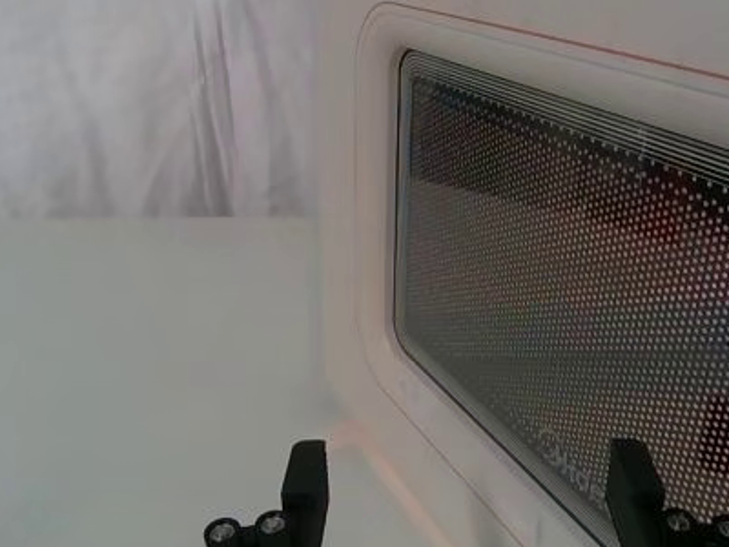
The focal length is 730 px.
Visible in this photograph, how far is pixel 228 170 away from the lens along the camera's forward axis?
2.255ft

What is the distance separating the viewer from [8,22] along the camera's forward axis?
0.629 metres

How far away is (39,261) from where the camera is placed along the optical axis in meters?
0.557

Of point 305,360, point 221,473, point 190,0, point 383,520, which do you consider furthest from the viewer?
point 190,0

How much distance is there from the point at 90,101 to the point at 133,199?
97 millimetres

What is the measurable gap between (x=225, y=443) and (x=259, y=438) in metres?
0.017

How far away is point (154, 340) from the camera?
1.510 feet

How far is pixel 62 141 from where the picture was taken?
2.204ft

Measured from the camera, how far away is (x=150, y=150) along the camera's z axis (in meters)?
0.677

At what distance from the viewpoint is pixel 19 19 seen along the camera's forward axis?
2.059ft

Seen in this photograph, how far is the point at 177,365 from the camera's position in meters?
0.436

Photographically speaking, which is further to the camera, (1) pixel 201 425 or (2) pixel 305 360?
(2) pixel 305 360

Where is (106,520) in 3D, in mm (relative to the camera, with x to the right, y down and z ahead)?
(-112, 107, 333)

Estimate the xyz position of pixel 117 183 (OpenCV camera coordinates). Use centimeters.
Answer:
(-22.9, -8.5, 68.9)

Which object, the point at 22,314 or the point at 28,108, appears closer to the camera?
the point at 22,314

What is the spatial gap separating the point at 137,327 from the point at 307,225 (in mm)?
188

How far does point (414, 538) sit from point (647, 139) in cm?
20.8

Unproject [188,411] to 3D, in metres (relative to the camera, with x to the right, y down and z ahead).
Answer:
(-0.093, 0.072, 0.399)

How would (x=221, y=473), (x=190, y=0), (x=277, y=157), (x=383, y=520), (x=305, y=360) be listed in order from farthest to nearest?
1. (x=277, y=157)
2. (x=190, y=0)
3. (x=305, y=360)
4. (x=221, y=473)
5. (x=383, y=520)

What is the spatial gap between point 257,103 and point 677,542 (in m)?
0.574

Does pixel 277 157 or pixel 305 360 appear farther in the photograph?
pixel 277 157

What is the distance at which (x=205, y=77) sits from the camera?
2.134ft

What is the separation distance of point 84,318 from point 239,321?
3.98 inches
